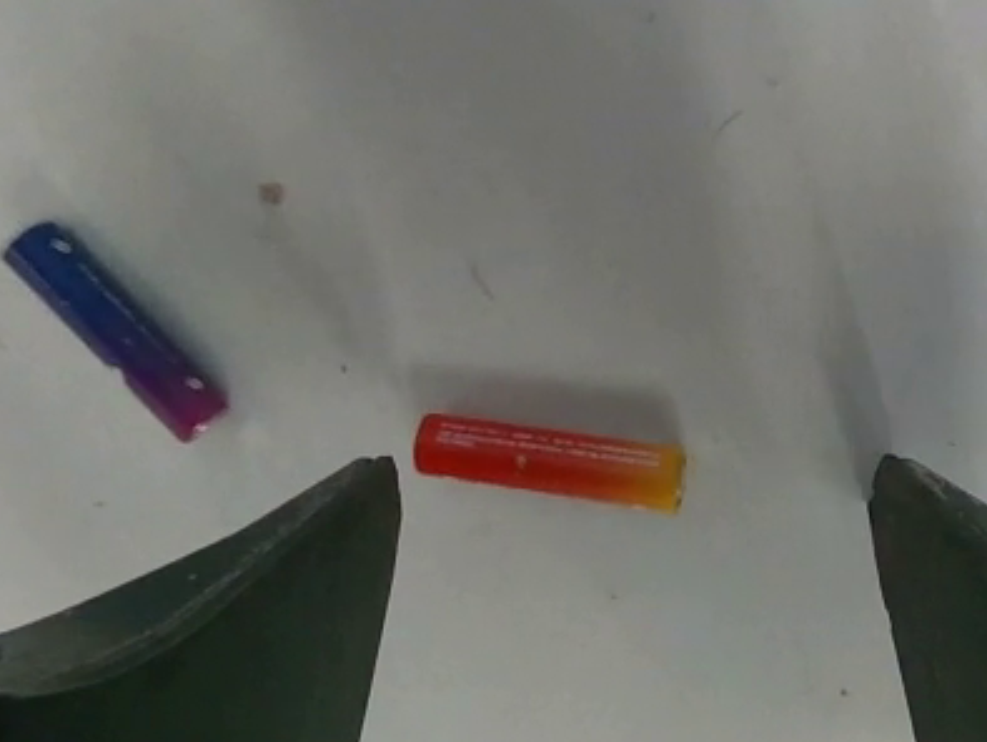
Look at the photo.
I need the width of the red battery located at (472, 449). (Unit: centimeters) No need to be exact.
Roughly 1 centimeter.
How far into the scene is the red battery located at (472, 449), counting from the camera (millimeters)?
Roughly 159 millimeters.
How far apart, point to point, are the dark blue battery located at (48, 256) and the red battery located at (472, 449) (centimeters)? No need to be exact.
Roughly 8 centimeters.
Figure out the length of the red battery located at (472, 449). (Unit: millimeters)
Roughly 44 millimeters.
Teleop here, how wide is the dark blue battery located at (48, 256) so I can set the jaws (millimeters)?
Roughly 10 millimeters.
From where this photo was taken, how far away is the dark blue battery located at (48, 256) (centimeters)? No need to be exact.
Roughly 16 centimeters.
